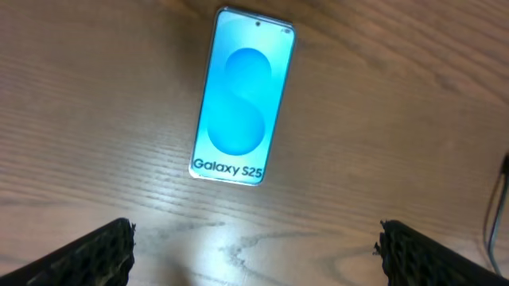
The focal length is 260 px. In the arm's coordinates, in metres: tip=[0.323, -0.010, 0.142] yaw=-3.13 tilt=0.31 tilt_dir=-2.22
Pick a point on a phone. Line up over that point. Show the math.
Phone: pixel (242, 94)
Spot straight below the gripper: (224, 147)
Error right in the picture ≈ 0.017 m
Error up in the picture ≈ 0.047 m
Picture right, in the arm's axes = (cos(yaw), sin(yaw)) = (cos(-3.13), sin(-3.13)) = (-1.000, -0.012)
Picture up, in the arm's axes = (-sin(yaw), cos(yaw)) = (0.012, -1.000)
Move = error right * picture right + error up * picture up = 0.017 * (-1.000, -0.012) + 0.047 * (0.012, -1.000) = (-0.016, -0.047) m
New position = tip + move = (0.323, -0.010) + (-0.016, -0.047) = (0.307, -0.057) m
Distance to move = sqrt((-0.016)^2 + (-0.047)^2) = 0.050 m
Lined up before moving (within 0.02 m)? 0.050 >= 0.02, so no
